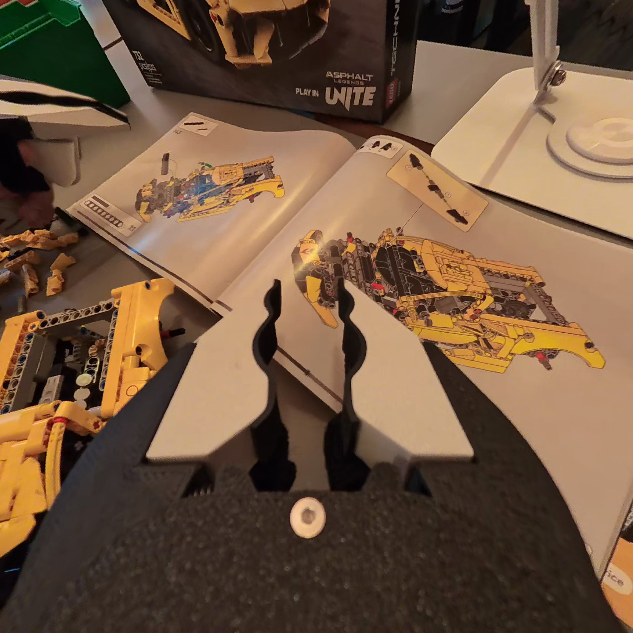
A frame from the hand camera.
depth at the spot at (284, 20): 27 cm
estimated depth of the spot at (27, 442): 13 cm
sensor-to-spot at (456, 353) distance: 18 cm
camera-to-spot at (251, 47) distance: 30 cm
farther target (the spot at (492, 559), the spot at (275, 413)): the spot at (275, 413)
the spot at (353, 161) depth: 23 cm
